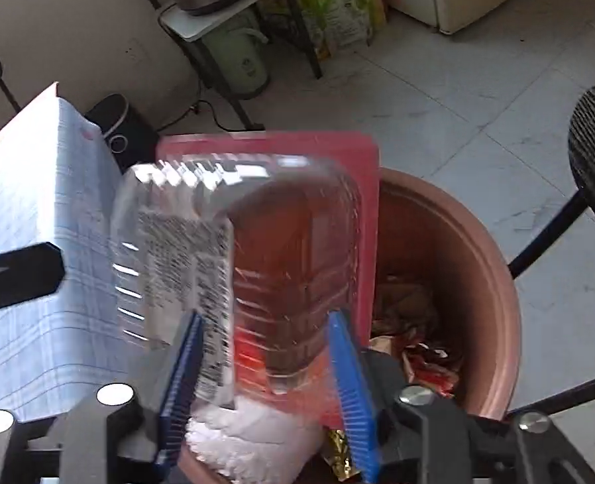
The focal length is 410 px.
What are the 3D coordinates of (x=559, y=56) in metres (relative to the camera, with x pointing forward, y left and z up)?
(1.100, -0.935, 0.620)

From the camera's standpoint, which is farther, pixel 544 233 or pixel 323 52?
pixel 323 52

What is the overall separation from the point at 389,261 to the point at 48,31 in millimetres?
1355

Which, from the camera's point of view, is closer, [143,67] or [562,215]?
[562,215]

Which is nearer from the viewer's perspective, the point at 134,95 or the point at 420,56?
the point at 420,56

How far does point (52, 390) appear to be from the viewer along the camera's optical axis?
25.4 cm

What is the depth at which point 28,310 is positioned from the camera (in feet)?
0.993

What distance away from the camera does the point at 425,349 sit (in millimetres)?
320

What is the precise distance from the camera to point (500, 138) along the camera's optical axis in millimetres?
1047

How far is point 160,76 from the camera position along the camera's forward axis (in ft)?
4.688

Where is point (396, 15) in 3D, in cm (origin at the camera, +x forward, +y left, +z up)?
(141.4, -41.3, 88.9)

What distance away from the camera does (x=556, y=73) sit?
1.076 meters

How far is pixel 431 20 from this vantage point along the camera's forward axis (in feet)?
4.132

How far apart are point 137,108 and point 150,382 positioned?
1605mm

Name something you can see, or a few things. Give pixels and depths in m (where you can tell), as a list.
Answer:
- clear plastic blister package [240, 237]
- reddish-brown trash tub [485, 270]: 0.243 m
- blue checked cloth [34, 204]: 0.374 m
- white crumpled paper towel [253, 449]: 0.222 m

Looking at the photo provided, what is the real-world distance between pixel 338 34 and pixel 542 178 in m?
0.852

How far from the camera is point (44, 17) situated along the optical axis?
39.68 inches

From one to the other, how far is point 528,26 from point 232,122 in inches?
46.91
